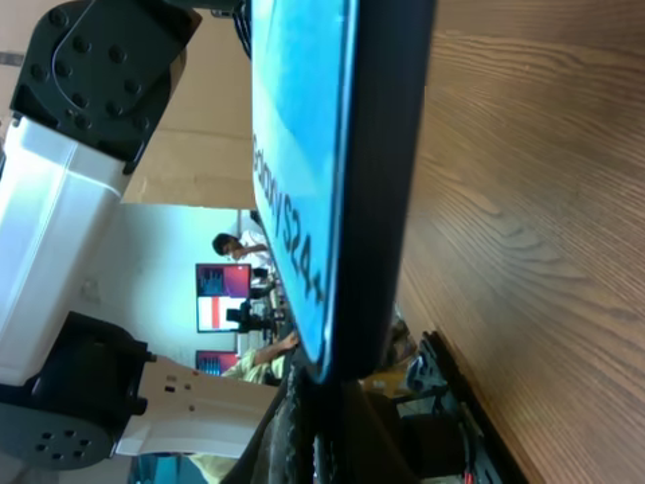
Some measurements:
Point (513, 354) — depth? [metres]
The camera is 0.42 metres from point (513, 354).

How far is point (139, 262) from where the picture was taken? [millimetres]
It's roughly 3939 millimetres from the lens.

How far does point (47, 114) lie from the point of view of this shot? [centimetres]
Point (47, 114) sits about 21 centimetres away.

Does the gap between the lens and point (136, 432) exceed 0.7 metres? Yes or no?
No

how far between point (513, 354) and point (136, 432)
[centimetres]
They're about 34 centimetres apart.

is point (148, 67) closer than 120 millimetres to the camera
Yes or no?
No

